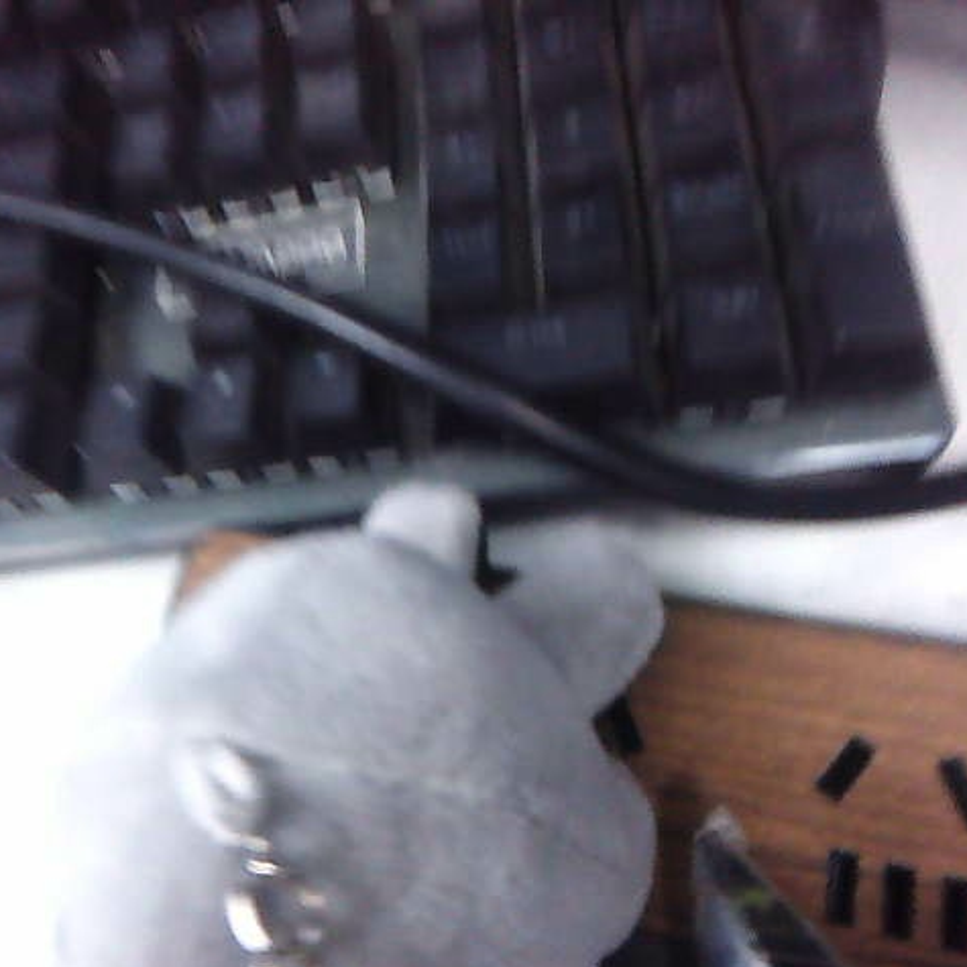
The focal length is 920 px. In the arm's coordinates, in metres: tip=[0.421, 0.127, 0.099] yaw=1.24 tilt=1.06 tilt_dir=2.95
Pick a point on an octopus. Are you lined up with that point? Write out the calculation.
Octopus: pixel (385, 817)
Spot straight below the gripper: (328, 846)
Gap right in the picture ≈ 0.012 m
Gap up in the picture ≈ 0.000 m
Picture right, in the arm's axes = (cos(yaw), sin(yaw)) = (cos(1.24), sin(1.24)) = (0.325, 0.946)
Picture up, in the arm's axes = (-sin(yaw), cos(yaw)) = (-0.946, 0.325)
Move = gap right × picture right + gap up × picture up = 0.012 × (0.325, 0.946) + 0.000 × (-0.946, 0.325) = (0.004, 0.011) m
Target = tip + move = (0.421, 0.127) + (0.004, 0.011) = (0.425, 0.138) m
Length of the move = √(0.004² + 0.011²) = 0.012 m
Lined up (within 0.02 m)? 0.012 < 0.02, so yes
